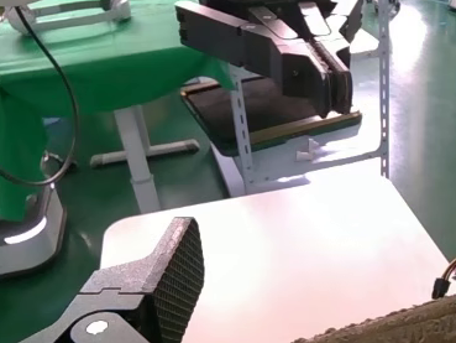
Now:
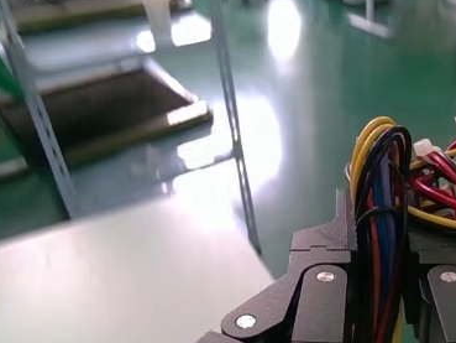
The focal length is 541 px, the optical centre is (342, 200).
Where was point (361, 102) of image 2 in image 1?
out of view
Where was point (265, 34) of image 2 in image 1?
[392, 41]
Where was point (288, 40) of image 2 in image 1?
[414, 48]
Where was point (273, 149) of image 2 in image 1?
[402, 150]
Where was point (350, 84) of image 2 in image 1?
out of view
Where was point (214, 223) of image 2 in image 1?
[387, 200]
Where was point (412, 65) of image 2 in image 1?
out of view
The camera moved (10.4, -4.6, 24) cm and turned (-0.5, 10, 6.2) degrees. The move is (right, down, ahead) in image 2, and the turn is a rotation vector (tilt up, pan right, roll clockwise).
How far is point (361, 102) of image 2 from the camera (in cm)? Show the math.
In image 1: out of view, so can't triangulate
Estimated depth ≈ 264.6 cm
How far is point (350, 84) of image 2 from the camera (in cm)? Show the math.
In image 1: out of view, so can't triangulate
Estimated depth ≈ 281.4 cm
